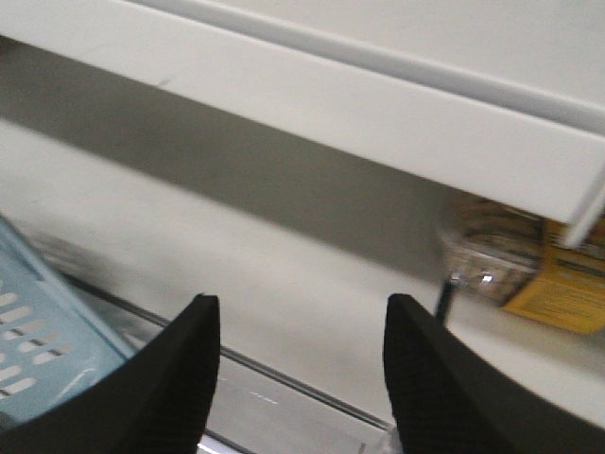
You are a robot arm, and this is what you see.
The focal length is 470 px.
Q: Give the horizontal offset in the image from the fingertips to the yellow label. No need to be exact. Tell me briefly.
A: 0.20m to the right.
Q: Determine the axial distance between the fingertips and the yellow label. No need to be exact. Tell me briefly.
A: The yellow label: 0.21m.
